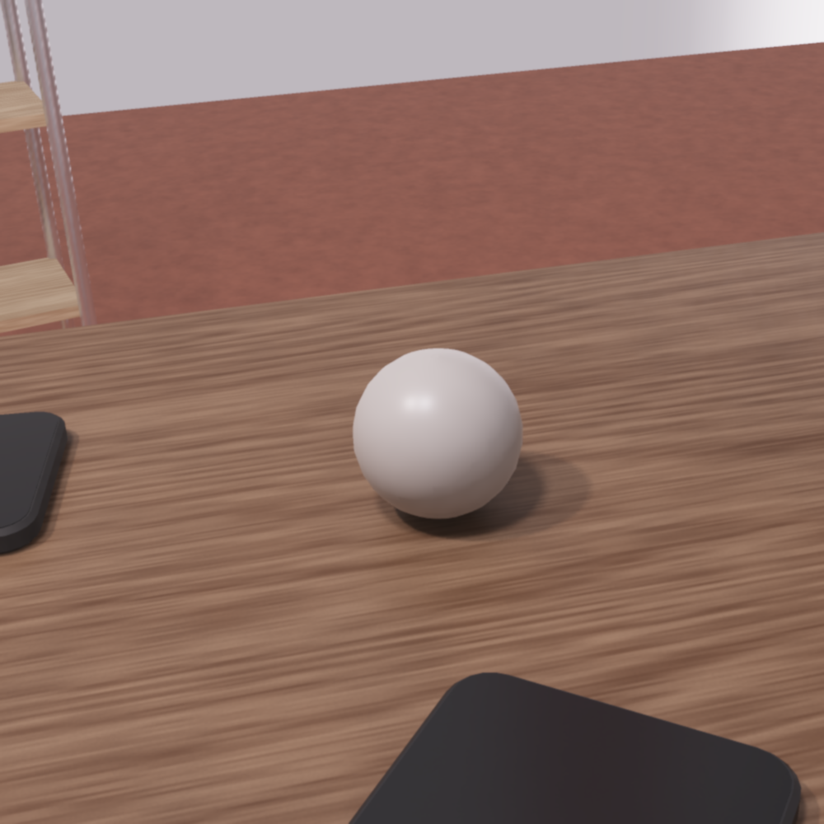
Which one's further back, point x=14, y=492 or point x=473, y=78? point x=473, y=78
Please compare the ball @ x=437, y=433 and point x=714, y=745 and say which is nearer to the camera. point x=714, y=745
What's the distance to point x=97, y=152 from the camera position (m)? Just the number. 4.15
